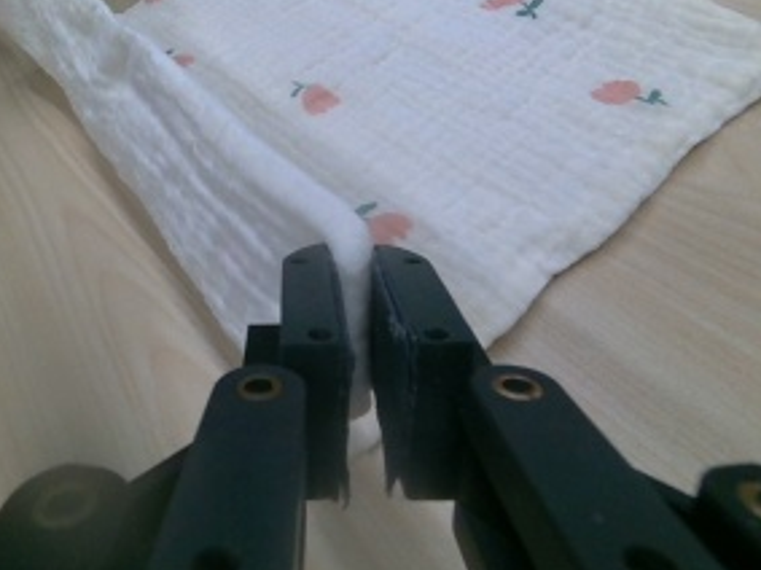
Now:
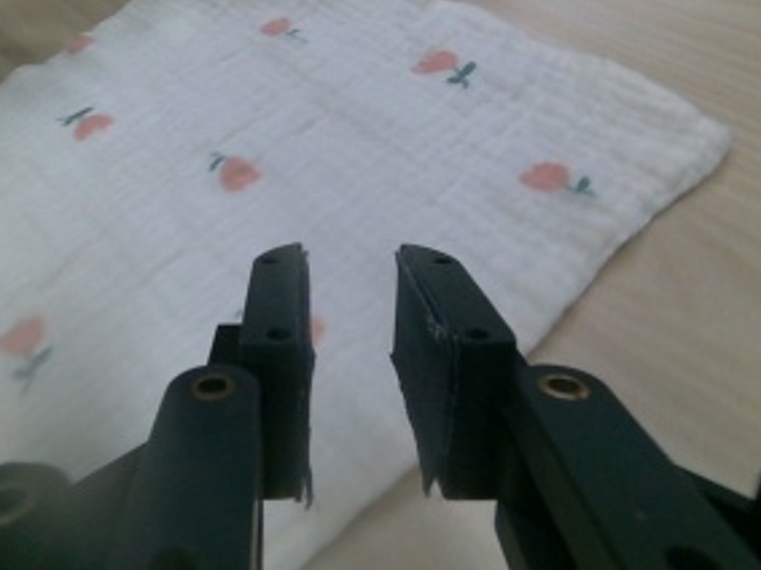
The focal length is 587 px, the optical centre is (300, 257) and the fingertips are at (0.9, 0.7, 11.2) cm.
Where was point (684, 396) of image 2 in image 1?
[757, 272]
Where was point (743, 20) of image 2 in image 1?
out of view
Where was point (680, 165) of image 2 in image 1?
[750, 76]
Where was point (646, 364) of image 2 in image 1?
[720, 246]
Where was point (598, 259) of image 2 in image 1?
[671, 158]
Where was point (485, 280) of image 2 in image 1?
[561, 181]
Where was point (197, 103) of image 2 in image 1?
[274, 41]
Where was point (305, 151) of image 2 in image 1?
[381, 79]
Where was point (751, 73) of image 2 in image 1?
out of view
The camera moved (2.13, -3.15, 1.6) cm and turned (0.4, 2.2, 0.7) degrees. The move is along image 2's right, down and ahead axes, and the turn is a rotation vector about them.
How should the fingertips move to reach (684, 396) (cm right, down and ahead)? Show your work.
Match in image 1: (757, 272)
Lens distortion: small
Corrected for the turn = (757, 272) rotated by (-0.4, -2.2, -0.7) degrees = (722, 270)
Disparity in y = 270 - 396 = -126 px
Pixels from centre = 270 - 257 = 13 px
Depth = (focal length * move down - pixels from centre * move ahead) / disparity = (587 * (-3.15) - 13 * 1.6) / (-126) = (-1849.05 - 20.8) / (-126) = -1869.85 / (-126) = 14.8 cm
Right of the camera ≈ 9.8 cm
Down from the camera ≈ 3.6 cm
From the fingertips = (right, down, depth) - fingertips = (9.8, 3.6, 14.8) - (0.9, 0.7, 11.2) = (8.9, 2.9, 3.6) cm
Between the fingers? no
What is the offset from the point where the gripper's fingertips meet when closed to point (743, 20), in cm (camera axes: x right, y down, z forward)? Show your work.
Match in image 1: out of view, so can't triangulate
Depth ≈ 22.0 cm
Right of the camera ≈ 16.8 cm
Down from the camera ≈ -9.0 cm
From the fingertips = (right, down, depth) - fingertips = (16.8, -9.0, 22.0) - (0.9, 0.7, 11.2) = (15.9, -9.7, 10.8) cm
Between the fingers? no
